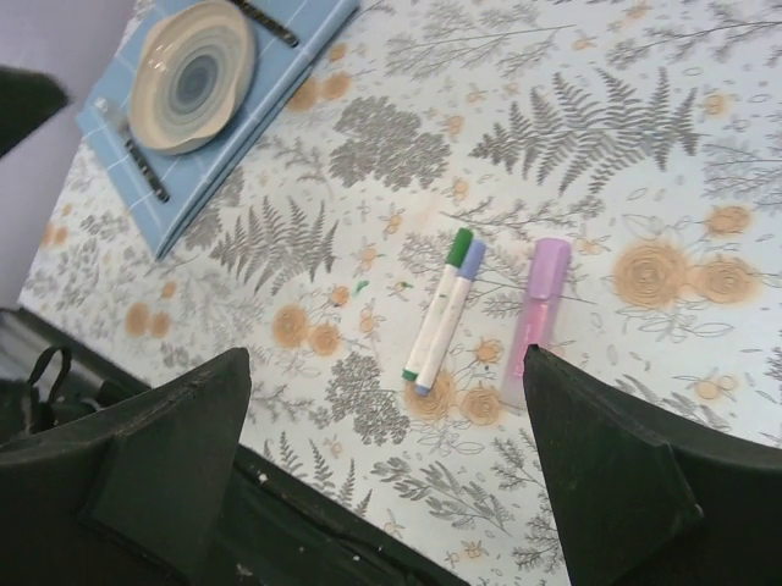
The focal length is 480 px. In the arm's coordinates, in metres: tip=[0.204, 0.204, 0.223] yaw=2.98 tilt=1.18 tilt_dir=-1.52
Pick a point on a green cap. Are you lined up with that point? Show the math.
Green cap: at (462, 238)
Spot straight below the gripper: (529, 396)
Error right in the image ≈ -0.040 m
Error up in the image ≈ 0.118 m
Image right, in the arm's axes = (cos(yaw), sin(yaw)) = (cos(2.98), sin(2.98)) = (-0.987, 0.161)
Image up, in the arm's axes = (-sin(yaw), cos(yaw)) = (-0.161, -0.987)
Move = error right × image right + error up × image up = -0.040 × (-0.987, 0.161) + 0.118 × (-0.161, -0.987) = (0.020, -0.123) m
Goal = tip + move = (0.204, 0.204) + (0.020, -0.123) = (0.224, 0.081) m
Distance to move = √(0.020² + (-0.123)²) = 0.125 m
Lined up (within 0.02 m)? 0.125 ≥ 0.02, so no
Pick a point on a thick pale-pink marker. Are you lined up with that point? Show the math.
Thick pale-pink marker: at (552, 250)
Spot straight below the gripper: (529, 396)
Error right in the image ≈ 0.027 m
Error up in the image ≈ 0.095 m
Image right, in the arm's axes = (cos(yaw), sin(yaw)) = (cos(2.98), sin(2.98)) = (-0.987, 0.161)
Image up, in the arm's axes = (-sin(yaw), cos(yaw)) = (-0.161, -0.987)
Move = error right × image right + error up × image up = 0.027 × (-0.987, 0.161) + 0.095 × (-0.161, -0.987) = (-0.042, -0.089) m
Goal = tip + move = (0.204, 0.204) + (-0.042, -0.089) = (0.162, 0.115) m
Distance to move = √((-0.042)² + (-0.089)²) = 0.098 m
Lined up (within 0.02 m)? 0.098 ≥ 0.02, so no
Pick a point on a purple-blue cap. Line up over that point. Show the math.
Purple-blue cap: at (468, 269)
Spot straight below the gripper: (529, 396)
Error right in the image ≈ -0.036 m
Error up in the image ≈ 0.093 m
Image right, in the arm's axes = (cos(yaw), sin(yaw)) = (cos(2.98), sin(2.98)) = (-0.987, 0.161)
Image up, in the arm's axes = (-sin(yaw), cos(yaw)) = (-0.161, -0.987)
Move = error right × image right + error up × image up = -0.036 × (-0.987, 0.161) + 0.093 × (-0.161, -0.987) = (0.021, -0.098) m
Goal = tip + move = (0.204, 0.204) + (0.021, -0.098) = (0.225, 0.106) m
Distance to move = √(0.021² + (-0.098)²) = 0.100 m
Lined up before the move (within 0.02 m)? 0.100 ≥ 0.02, so no
